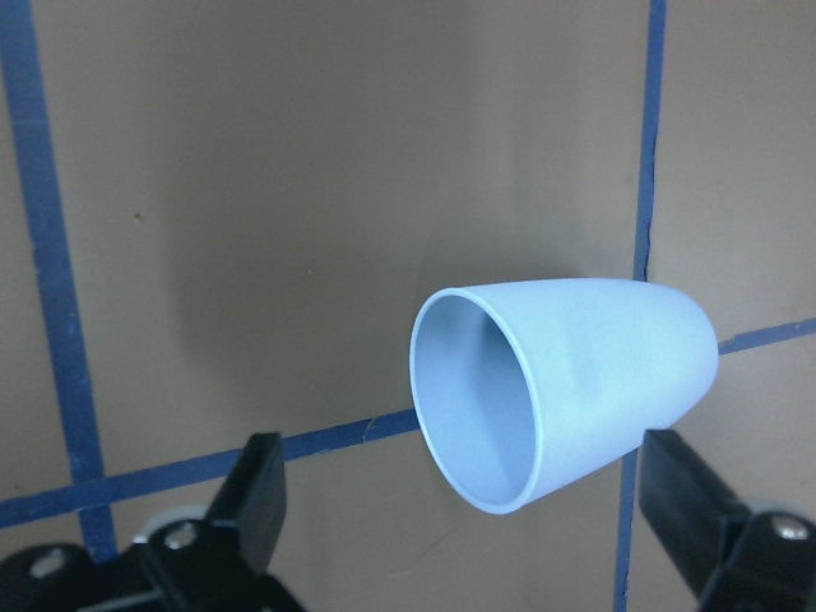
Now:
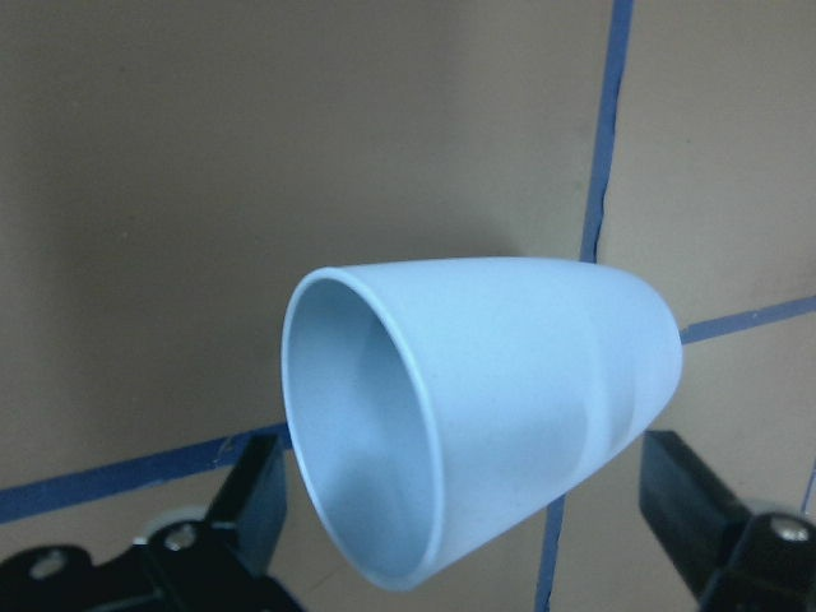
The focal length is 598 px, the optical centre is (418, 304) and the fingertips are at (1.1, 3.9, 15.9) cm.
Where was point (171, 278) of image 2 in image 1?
[335, 300]
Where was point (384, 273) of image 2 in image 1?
[494, 290]
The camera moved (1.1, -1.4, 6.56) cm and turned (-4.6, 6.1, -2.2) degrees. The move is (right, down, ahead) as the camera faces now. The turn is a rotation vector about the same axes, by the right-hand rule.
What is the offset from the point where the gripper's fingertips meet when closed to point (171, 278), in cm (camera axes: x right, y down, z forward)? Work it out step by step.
Match in image 1: (335, 300)
Lens distortion: small
With the camera's turn undone = (335, 300) rotated by (4.6, -6.1, 2.2) degrees = (270, 247)
Parallax in x = 270 - 171 = 99 px
Pixels from centre = 270 - 418 = -148 px
Depth = (focal length * move right - pixels from centre * move ahead) / parallax = (598 * 1.1 - (-148) * 6.56) / 99 = (657.8 - (-970.88)) / 99 = 1628.68 / 99 = 16.5 cm
Right of the camera = (x - centre x) * depth / focal length = (171 - 418) * 16.5 / 598 = -6.8 cm
Down from the camera = (y - centre y) * depth / focal length = (278 - 304) * 16.5 / 598 = -0.7 cm
Offset = (right, down, depth) - fingertips = (-6.8, -0.7, 16.5) - (1.1, 3.9, 15.9) = (-7.9, -4.6, 0.6) cm
Between the fingers? no
